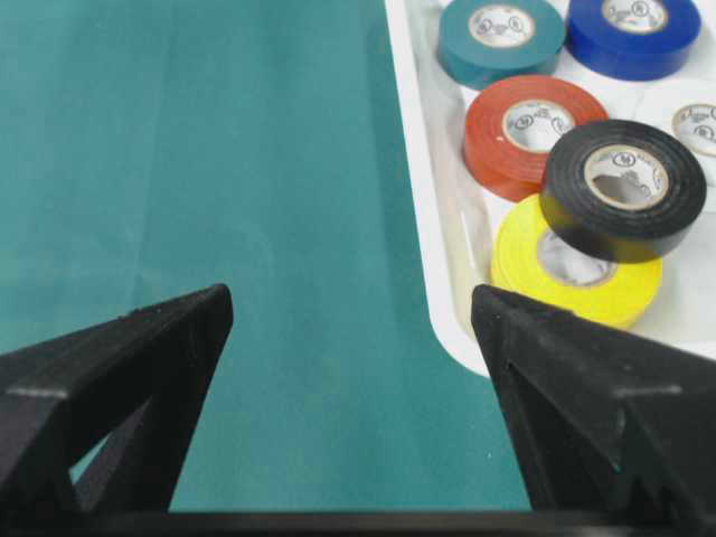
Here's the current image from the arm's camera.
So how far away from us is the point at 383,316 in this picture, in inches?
13.2

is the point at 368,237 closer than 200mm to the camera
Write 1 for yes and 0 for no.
0

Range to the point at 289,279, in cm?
35.0

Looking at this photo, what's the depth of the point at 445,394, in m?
0.314

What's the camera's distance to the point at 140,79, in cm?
43.0

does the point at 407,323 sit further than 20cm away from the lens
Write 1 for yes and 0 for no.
1

